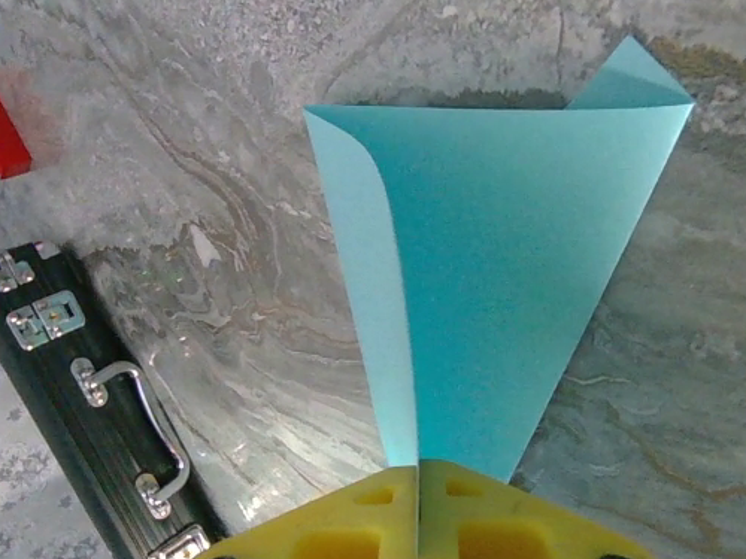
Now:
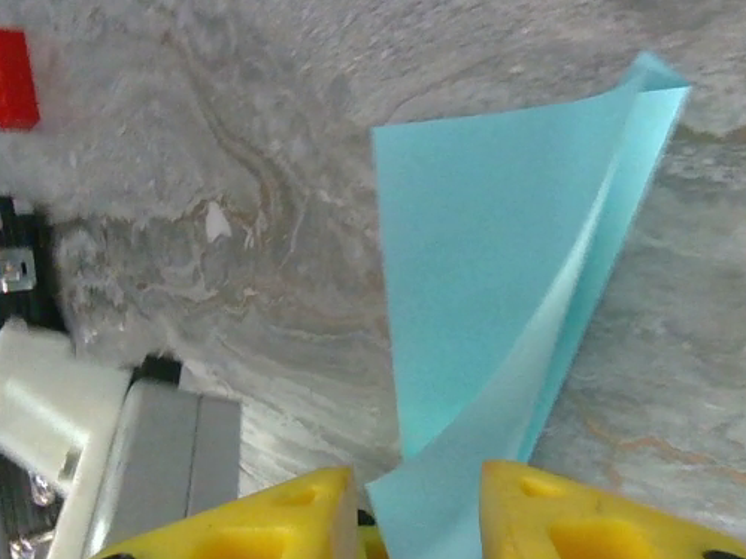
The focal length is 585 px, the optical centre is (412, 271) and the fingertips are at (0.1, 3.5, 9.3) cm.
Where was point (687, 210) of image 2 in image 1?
[745, 184]
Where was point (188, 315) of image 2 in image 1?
[216, 340]
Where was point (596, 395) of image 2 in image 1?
[661, 433]
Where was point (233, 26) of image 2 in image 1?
[137, 23]
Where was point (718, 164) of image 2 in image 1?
out of view
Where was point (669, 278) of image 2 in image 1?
[734, 283]
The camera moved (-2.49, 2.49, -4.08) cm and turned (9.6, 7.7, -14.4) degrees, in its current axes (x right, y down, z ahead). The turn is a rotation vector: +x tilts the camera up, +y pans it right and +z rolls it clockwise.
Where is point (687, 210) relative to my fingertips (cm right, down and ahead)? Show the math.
Match in image 1: (745, 184)
Lens distortion: small
With the camera's turn undone = (745, 184) rotated by (-9.6, -7.7, 14.4) degrees = (647, 355)
Shift in y = 355 - 210 = 145 px
Pixels from centre = 355 - 271 = 84 px
Depth = (focal length × move down - pixels from centre × move ahead) / shift = (585 × 2.49 - 84 × (-4.08)) / 145 = (1456.65 - (-342.72)) / 145 = 1799.37 / 145 = 12.4 cm
Right of the camera = (x - centre x) × depth / focal length = (687 - 412) × 12.4 / 585 = 5.8 cm
Down from the camera = (y - centre y) × depth / focal length = (210 - 271) × 12.4 / 585 = -1.3 cm
Offset = (right, down, depth) - fingertips = (5.8, -1.3, 12.4) - (0.1, 3.5, 9.3) = (5.7, -4.8, 3.1) cm
If I closed now, would that point be between the fingertips? no
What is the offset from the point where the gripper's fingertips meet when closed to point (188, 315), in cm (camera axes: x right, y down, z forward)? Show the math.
Match in image 1: (216, 340)
Lens distortion: small
With the camera's turn undone = (216, 340) rotated by (-9.6, -7.7, 14.4) degrees = (92, 382)
Shift in x = 92 - 188 = -96 px
Pixels from centre = 92 - 412 = -320 px
Depth = (focal length × move right - pixels from centre × move ahead) / shift = (585 × (-2.49) - (-320) × (-4.08)) / (-96) = (-1456.65 - 1305.6) / (-96) = -2762.25 / (-96) = 28.8 cm
Right of the camera = (x - centre x) × depth / focal length = (188 - 412) × 28.8 / 585 = -11.0 cm
Down from the camera = (y - centre y) × depth / focal length = (315 - 271) × 28.8 / 585 = 2.2 cm
Offset = (right, down, depth) - fingertips = (-11.0, 2.2, 28.8) - (0.1, 3.5, 9.3) = (-11.1, -1.3, 19.5) cm
If I closed now, would that point be between the fingertips? no
